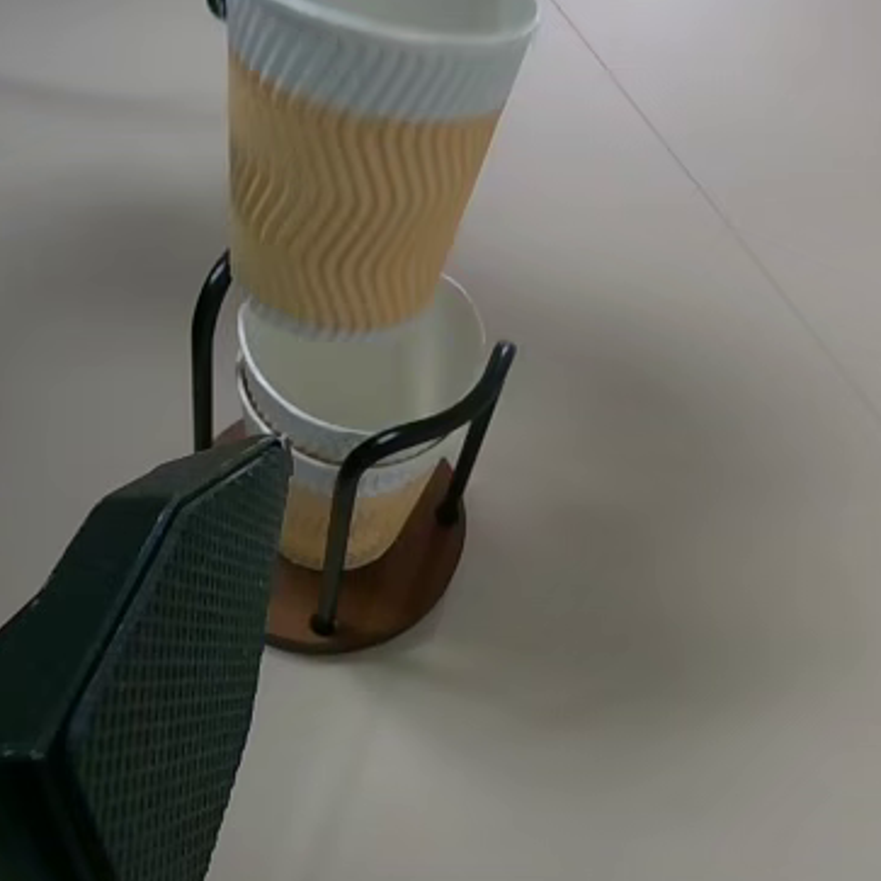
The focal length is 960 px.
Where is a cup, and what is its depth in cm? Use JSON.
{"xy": [372, 76], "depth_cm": 19.0}
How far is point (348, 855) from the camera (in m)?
0.298
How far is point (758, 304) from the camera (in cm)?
50.6
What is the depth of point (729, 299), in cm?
50.3
